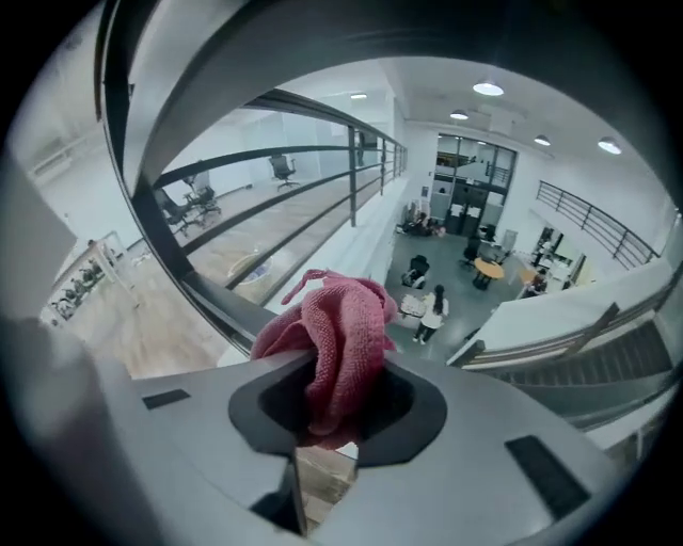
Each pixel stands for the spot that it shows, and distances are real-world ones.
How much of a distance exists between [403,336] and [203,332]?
146.38 inches

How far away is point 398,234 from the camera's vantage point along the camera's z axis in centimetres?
729.8

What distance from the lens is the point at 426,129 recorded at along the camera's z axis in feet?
15.68

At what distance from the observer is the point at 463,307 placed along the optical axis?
3949 mm

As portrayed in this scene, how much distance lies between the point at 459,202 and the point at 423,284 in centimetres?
523.3

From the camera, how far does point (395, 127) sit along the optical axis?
3293 mm

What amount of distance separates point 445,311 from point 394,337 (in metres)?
1.27

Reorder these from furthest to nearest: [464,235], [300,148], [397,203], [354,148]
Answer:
[464,235], [397,203], [354,148], [300,148]

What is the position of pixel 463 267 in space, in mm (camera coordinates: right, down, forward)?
(4595, -115, 5270)

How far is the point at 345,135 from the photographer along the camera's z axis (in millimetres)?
3623

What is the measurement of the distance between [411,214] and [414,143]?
3.13 metres

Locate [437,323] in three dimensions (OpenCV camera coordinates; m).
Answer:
(1.993, 1.129, 3.023)

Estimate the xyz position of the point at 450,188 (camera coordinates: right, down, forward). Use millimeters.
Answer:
(4859, -3676, 5966)

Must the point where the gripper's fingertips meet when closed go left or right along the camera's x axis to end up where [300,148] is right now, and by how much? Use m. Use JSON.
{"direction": "left", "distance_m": 0.172}

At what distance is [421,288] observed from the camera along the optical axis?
13.565 feet

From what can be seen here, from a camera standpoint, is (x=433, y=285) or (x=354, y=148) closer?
(x=354, y=148)

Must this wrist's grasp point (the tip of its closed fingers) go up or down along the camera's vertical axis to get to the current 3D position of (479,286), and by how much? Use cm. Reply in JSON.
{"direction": "down", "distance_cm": 48.6}

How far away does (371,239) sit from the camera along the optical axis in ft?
4.34

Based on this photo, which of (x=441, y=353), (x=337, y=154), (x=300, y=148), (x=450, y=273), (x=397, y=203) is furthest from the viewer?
(x=450, y=273)

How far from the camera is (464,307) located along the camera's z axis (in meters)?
3.95

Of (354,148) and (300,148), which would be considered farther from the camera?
(354,148)

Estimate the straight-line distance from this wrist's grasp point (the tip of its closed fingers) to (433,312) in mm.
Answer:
3675

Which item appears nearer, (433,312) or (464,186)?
(433,312)

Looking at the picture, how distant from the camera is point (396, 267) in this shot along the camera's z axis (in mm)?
5392

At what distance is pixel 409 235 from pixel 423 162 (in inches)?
129.56

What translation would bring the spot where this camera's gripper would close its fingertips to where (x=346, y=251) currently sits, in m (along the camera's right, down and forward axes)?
(0.037, -0.196, 1.096)

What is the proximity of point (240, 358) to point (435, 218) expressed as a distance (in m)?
8.65
